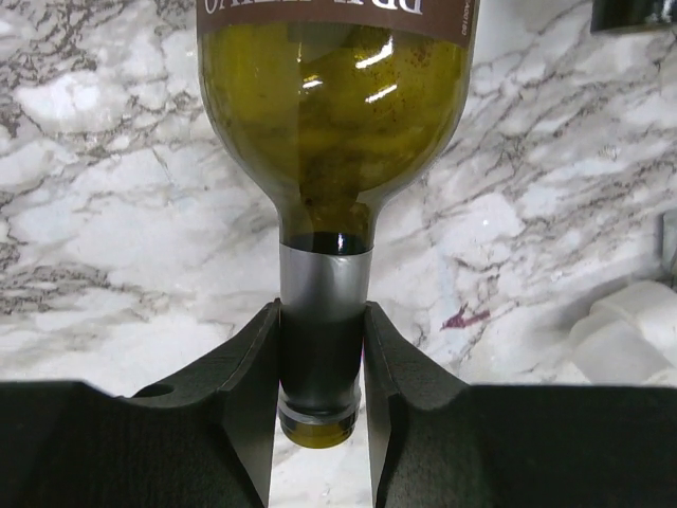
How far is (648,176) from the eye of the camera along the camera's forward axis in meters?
0.213

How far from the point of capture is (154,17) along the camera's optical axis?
6.17 inches

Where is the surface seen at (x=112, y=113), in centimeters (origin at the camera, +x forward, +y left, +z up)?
(16.7, 9.3, 5.9)

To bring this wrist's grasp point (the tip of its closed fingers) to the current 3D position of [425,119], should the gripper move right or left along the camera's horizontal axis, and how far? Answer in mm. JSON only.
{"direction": "right", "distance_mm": 27}

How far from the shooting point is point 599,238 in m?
0.223

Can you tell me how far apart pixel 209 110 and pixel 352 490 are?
24.8cm

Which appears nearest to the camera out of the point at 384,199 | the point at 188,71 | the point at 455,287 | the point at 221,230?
the point at 384,199

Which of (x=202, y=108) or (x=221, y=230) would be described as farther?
(x=221, y=230)

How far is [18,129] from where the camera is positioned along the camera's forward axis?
0.537 ft

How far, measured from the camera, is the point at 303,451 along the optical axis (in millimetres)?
248

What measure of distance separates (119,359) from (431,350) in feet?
0.541

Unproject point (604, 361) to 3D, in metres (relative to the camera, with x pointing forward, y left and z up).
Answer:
(0.203, -0.130, -0.051)

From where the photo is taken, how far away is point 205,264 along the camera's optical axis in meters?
0.196

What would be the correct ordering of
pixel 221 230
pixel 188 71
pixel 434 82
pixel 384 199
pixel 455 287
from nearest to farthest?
pixel 434 82
pixel 384 199
pixel 188 71
pixel 221 230
pixel 455 287

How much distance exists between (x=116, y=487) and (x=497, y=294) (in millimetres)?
214

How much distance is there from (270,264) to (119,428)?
0.522 ft

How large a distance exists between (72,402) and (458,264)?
0.654 ft

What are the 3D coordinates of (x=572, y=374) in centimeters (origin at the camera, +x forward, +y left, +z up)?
(25.7, -14.4, -7.2)

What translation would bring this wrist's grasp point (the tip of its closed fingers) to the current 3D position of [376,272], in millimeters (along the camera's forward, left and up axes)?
(61, -24, 12)

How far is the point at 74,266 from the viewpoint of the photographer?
187mm

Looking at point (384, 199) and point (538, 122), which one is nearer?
point (384, 199)

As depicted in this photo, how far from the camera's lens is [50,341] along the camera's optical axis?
7.82 inches

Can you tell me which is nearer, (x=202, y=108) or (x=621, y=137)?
(x=202, y=108)

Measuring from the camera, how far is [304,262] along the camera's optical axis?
0.120m

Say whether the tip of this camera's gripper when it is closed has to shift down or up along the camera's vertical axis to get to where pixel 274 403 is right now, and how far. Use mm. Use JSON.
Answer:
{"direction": "down", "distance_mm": 22}

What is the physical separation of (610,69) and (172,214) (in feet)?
0.693

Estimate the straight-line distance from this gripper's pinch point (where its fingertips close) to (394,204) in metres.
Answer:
0.074
